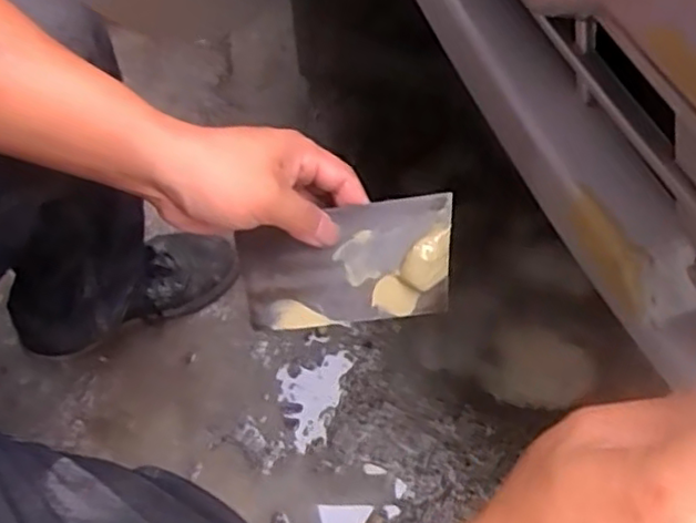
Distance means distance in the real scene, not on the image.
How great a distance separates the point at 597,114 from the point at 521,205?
1.669ft

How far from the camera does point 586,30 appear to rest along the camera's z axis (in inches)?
14.06

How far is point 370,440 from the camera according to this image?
755 mm

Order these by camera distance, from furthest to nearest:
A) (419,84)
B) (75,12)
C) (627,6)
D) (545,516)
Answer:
(419,84) > (75,12) > (627,6) > (545,516)

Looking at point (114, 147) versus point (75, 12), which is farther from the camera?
point (75, 12)

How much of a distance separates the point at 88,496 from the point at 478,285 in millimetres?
547

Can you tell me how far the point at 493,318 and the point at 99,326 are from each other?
439 mm

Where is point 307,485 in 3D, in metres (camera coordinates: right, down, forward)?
(-0.042, 0.234, 0.729)

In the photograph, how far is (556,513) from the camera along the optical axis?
22.9 cm

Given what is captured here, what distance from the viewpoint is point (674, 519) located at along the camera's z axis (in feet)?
0.684

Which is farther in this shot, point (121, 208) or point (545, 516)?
point (121, 208)

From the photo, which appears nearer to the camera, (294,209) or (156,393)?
(294,209)

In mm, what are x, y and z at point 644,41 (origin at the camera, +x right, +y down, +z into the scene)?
(115, -85, 272)

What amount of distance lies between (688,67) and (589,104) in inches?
5.29

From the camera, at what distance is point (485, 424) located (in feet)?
2.494

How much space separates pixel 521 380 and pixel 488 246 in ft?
0.624

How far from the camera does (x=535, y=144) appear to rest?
394mm

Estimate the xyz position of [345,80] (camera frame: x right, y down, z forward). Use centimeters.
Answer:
(-0.4, -28.4, 109.7)

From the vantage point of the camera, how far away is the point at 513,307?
0.827 m

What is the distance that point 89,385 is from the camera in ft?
2.598

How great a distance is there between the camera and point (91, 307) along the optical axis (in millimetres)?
698

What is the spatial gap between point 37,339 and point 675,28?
2.278 ft

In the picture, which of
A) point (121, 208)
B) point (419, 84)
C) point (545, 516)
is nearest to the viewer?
point (545, 516)
